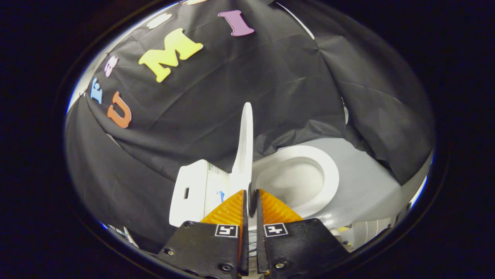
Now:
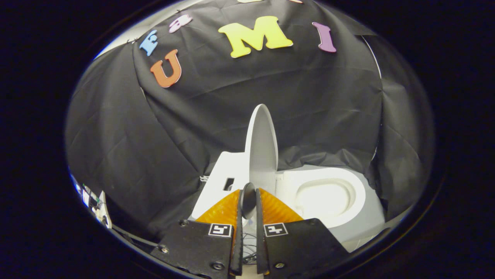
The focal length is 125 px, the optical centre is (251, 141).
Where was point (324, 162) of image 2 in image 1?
[296, 140]
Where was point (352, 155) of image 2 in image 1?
[322, 122]
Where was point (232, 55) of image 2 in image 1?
[158, 80]
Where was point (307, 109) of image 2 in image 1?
[249, 97]
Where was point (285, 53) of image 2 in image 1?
[202, 56]
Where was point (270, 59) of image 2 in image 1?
[190, 68]
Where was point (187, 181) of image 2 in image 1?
hidden
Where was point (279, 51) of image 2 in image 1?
[195, 57]
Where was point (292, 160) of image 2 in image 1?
[264, 148]
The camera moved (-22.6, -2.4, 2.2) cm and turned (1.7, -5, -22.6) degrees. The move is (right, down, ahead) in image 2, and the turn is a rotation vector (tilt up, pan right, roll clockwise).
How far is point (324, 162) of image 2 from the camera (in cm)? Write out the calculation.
Same point in image 1: (296, 140)
Lens distortion: too large to triangulate
Depth by eye ≈ 108.8 cm
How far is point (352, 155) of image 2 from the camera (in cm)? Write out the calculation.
Same point in image 1: (322, 122)
Lens distortion: too large to triangulate
Depth by eye ≈ 87.7 cm
